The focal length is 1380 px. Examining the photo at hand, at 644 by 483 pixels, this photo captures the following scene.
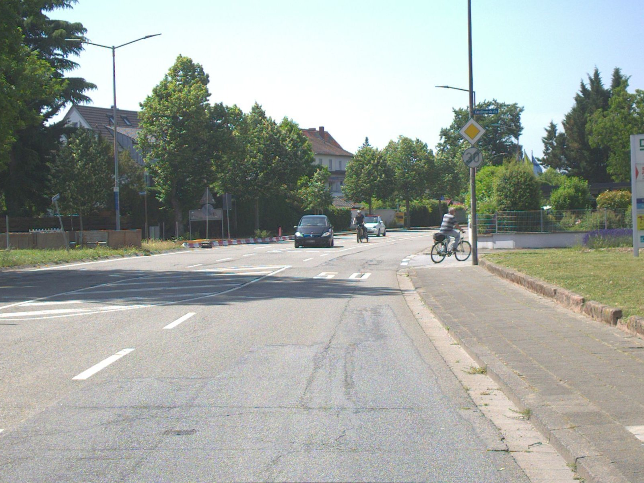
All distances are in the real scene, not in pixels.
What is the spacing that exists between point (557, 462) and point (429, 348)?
7356 mm

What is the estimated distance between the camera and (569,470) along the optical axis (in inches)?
328

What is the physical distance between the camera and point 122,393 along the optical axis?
1168cm

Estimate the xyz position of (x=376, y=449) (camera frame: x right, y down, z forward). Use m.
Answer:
(0.36, 1.35, 9.04)

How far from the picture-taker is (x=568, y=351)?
14.3 m

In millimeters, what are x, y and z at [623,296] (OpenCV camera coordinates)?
(4165, 754, 19072)

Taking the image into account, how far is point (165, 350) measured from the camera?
612 inches

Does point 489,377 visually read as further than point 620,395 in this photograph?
Yes

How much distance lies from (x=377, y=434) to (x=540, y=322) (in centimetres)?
883

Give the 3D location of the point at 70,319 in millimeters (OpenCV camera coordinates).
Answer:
(-3616, 1110, 19815)

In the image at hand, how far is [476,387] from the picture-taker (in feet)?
40.3

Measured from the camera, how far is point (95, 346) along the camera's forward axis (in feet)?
52.6

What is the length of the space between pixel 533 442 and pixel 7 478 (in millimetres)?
3535

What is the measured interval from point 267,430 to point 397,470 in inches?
66.5

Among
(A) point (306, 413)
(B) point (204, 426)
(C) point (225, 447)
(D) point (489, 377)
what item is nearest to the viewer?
(C) point (225, 447)

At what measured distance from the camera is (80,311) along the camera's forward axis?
21.5 m

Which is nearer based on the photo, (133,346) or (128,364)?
(128,364)

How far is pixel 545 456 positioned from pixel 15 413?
4134 mm

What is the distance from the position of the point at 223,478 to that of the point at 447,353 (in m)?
7.79

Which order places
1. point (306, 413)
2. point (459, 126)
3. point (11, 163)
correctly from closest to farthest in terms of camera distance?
point (306, 413)
point (459, 126)
point (11, 163)

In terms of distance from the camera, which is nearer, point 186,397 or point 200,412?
point 200,412

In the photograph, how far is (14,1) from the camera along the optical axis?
33.9 m

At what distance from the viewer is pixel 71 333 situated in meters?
17.7
